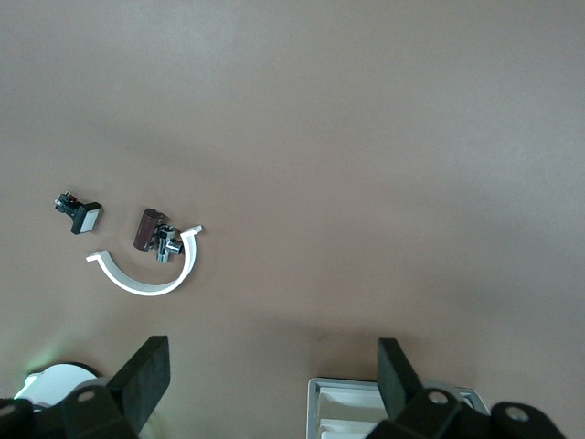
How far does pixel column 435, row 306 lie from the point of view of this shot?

55.7 centimeters

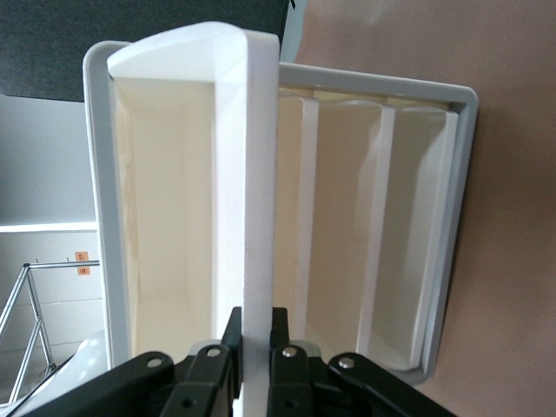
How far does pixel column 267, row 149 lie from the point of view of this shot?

12.0 centimeters

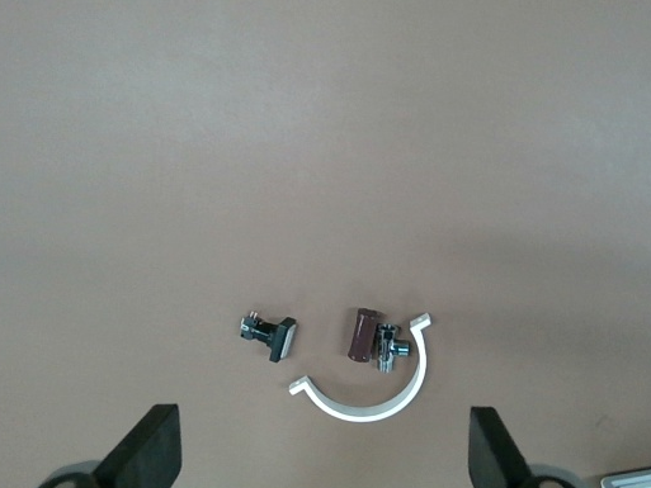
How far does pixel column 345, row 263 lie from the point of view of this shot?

60.7 centimeters

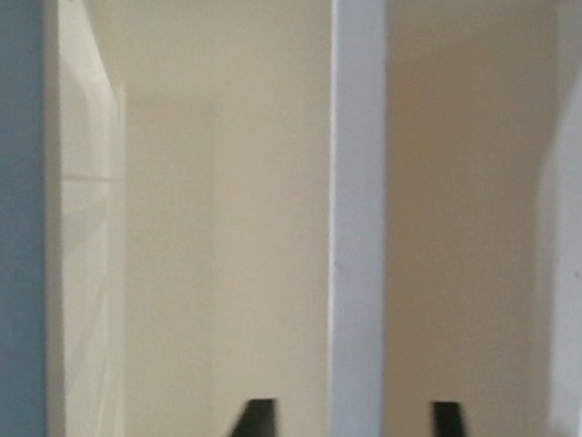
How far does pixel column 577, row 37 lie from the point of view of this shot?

15.5 centimeters

